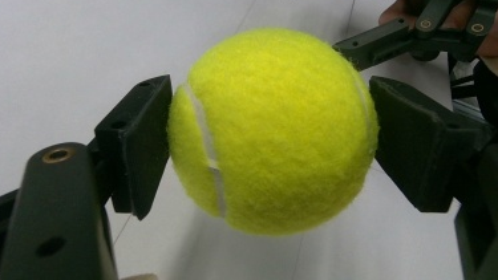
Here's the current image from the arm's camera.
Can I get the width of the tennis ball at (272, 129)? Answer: 5.3 centimetres
